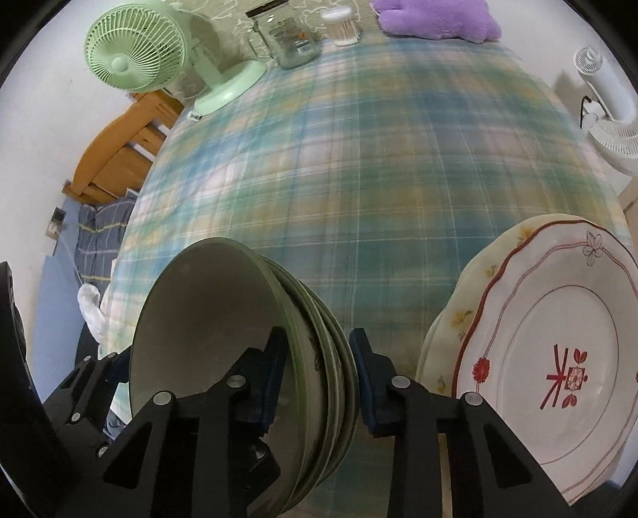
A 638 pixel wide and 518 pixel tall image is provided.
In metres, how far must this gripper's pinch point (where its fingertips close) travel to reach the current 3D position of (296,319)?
0.057

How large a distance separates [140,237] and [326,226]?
0.985ft

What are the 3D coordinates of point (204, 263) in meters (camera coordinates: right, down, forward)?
(-0.054, -0.005, 0.109)

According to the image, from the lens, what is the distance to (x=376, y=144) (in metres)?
0.201

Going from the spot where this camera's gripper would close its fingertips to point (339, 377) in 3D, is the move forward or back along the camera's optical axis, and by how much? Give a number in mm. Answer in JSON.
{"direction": "back", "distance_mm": 51}

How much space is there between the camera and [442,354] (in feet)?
0.336

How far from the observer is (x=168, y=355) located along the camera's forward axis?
0.120 m

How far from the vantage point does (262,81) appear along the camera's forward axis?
0.327 m

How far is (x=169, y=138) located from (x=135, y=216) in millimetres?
193

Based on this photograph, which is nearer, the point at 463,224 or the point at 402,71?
the point at 463,224

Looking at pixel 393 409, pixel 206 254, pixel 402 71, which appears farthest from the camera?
pixel 402 71

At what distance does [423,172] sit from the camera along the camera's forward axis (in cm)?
17.6

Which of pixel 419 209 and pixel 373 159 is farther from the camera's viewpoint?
pixel 373 159

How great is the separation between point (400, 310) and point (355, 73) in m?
0.311

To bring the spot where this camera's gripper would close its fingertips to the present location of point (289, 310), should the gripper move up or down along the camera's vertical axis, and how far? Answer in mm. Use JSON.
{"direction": "up", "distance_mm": 25}

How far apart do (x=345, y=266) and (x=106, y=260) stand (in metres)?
1.027

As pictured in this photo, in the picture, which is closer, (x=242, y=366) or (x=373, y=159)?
(x=242, y=366)

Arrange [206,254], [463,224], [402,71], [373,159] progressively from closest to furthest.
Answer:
1. [206,254]
2. [463,224]
3. [373,159]
4. [402,71]

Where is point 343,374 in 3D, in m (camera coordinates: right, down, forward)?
(0.009, 0.037, 0.083)

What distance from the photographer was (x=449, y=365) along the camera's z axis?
9.8 cm

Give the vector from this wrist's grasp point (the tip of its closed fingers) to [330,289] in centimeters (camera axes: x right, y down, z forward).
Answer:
(0.8, -2.4, 4.7)

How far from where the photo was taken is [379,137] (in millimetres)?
201

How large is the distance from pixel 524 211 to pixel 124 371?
0.310 m

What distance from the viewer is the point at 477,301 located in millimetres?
102

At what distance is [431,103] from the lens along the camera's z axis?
0.634ft

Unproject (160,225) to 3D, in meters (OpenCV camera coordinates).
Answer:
(-0.218, -0.067, 0.288)

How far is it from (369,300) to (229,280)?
9.4 cm
